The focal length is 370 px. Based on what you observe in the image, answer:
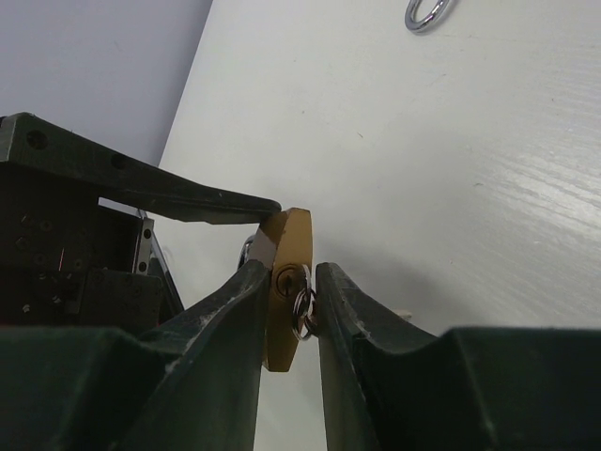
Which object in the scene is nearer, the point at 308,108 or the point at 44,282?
the point at 44,282

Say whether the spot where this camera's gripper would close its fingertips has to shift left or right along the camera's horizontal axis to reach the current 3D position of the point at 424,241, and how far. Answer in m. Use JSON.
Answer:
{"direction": "right", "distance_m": 0.080}

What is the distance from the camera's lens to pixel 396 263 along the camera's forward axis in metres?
0.24

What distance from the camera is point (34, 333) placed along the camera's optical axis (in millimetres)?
33

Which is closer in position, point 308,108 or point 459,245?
point 459,245

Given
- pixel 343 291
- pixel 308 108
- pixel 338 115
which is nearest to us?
pixel 343 291

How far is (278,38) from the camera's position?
0.43 m

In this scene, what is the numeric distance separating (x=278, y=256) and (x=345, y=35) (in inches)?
10.17

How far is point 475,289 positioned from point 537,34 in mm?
141

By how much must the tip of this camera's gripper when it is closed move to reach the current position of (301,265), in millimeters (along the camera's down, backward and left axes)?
(-1, -3, -4)

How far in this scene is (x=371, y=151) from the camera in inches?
10.87

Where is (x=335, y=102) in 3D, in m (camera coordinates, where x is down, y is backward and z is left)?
(-0.104, -0.321, -0.033)

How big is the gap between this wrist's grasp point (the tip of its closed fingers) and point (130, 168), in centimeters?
8.9

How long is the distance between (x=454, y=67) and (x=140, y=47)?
2.003 feet

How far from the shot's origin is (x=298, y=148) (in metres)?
0.35

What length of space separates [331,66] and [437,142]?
14.8 cm

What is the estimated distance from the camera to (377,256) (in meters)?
0.25

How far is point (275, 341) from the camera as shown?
5.77 inches

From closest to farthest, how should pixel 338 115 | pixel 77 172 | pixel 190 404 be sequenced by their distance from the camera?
pixel 190 404 < pixel 77 172 < pixel 338 115

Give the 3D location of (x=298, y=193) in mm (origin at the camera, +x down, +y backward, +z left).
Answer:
(-27, -341, 0)

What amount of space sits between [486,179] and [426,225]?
4.4cm

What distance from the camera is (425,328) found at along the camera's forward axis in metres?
0.22

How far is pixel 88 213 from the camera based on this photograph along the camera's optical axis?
0.580 ft

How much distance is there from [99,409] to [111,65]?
0.75 metres

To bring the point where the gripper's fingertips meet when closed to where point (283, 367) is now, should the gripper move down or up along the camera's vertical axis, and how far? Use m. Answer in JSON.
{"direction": "down", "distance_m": 0.039}

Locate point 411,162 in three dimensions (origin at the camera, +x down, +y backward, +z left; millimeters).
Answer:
(-40, -245, -76)

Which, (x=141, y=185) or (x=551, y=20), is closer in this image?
(x=141, y=185)
